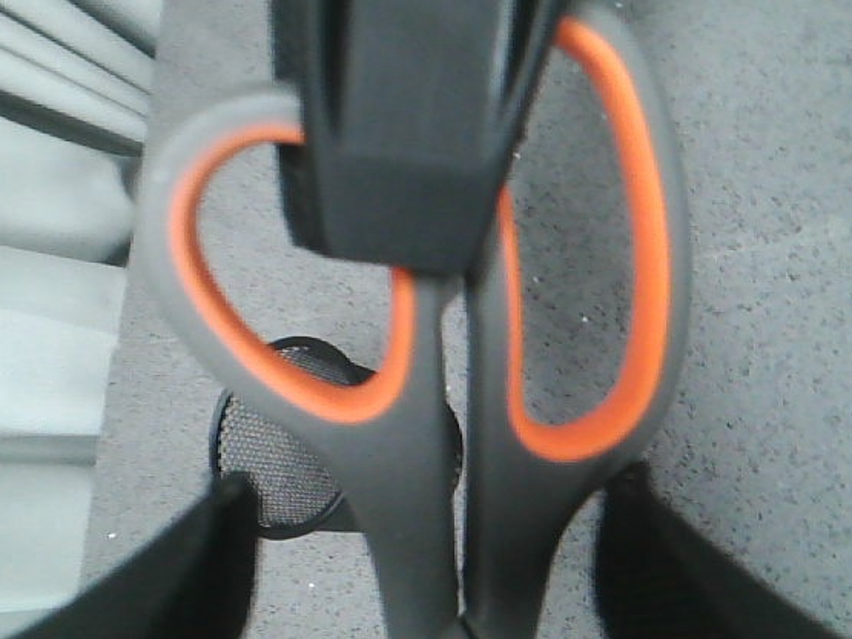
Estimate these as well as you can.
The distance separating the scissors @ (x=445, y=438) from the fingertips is 1.4 cm.
